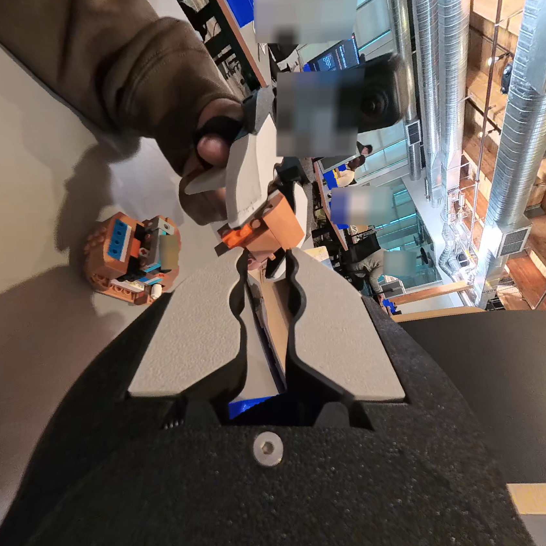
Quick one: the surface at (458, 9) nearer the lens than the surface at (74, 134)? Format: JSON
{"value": false}
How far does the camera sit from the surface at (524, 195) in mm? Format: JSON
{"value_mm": 3230}
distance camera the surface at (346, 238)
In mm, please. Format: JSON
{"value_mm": 4316}
